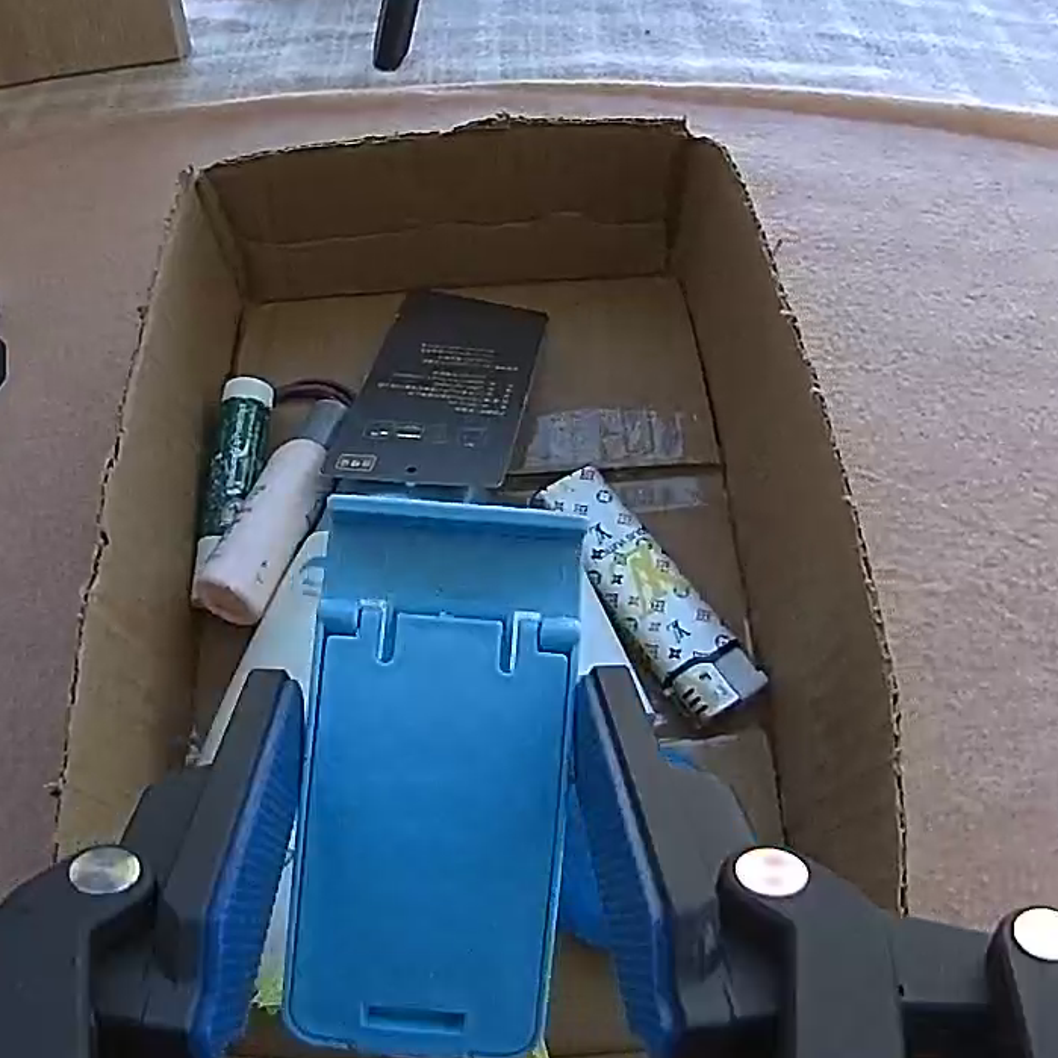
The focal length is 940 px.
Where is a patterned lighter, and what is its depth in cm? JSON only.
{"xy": [659, 601], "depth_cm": 23.9}
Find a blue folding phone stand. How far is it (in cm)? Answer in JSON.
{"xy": [432, 768], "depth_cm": 11.7}
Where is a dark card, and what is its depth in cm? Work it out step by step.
Pixel: (454, 389)
Endpoints: (361, 387), (528, 420)
Size in the image = sqrt((528 - 361)^2 + (420 - 387)^2) = 170 px
True size: about 5.1 cm
Distance = focal length * true size / size in the image = 940 * 5.1 / 170 = 28.2 cm
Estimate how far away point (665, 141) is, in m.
0.274
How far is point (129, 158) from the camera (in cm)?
39.5
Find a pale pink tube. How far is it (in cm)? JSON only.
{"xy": [265, 541], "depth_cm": 24.2}
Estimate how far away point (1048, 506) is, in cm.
25.5
